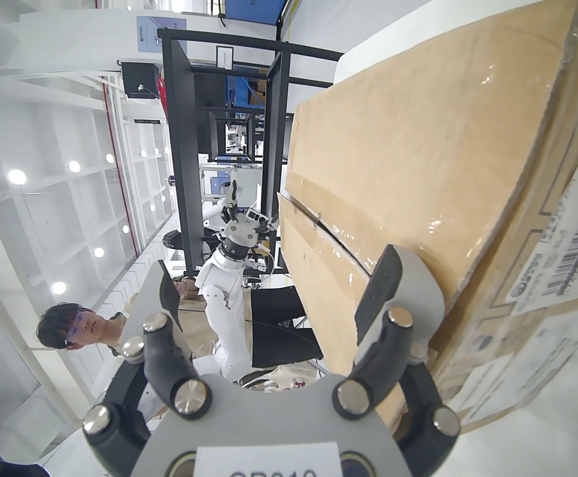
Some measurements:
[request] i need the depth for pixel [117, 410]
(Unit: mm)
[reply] 59mm.
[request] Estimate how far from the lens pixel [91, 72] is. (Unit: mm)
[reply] 2743mm.
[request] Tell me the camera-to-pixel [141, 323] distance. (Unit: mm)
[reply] 80mm.
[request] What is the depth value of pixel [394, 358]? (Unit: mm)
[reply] 65mm.
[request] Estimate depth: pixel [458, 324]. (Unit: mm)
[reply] 86mm.
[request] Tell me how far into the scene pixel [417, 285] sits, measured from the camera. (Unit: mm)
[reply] 79mm.
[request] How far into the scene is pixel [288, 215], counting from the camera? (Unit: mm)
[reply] 289mm.
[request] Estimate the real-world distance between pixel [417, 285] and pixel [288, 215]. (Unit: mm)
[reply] 219mm.
